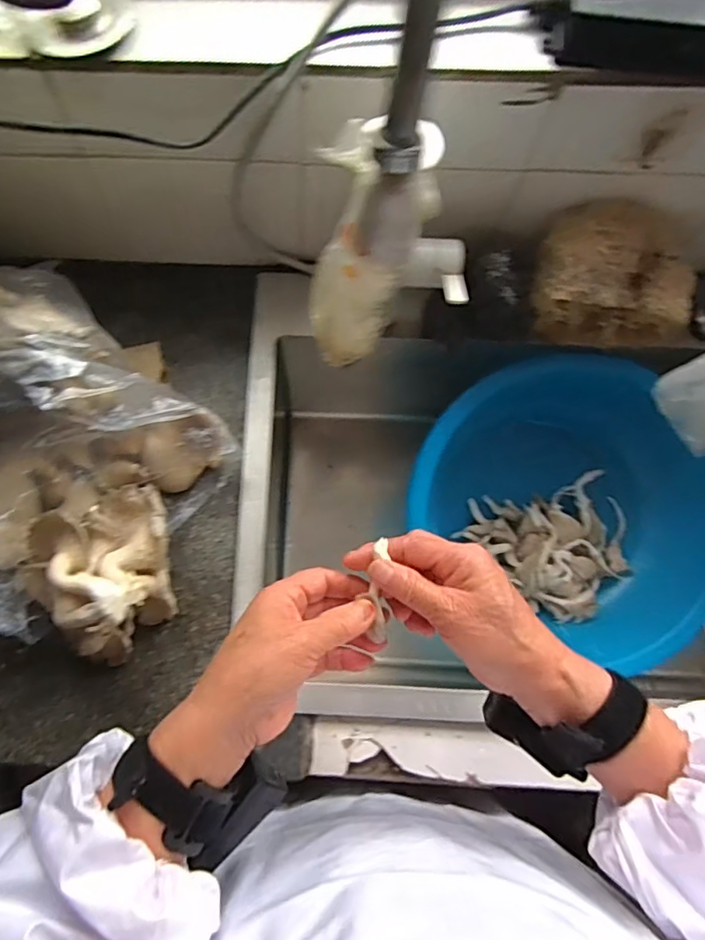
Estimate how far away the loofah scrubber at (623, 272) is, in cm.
52.5
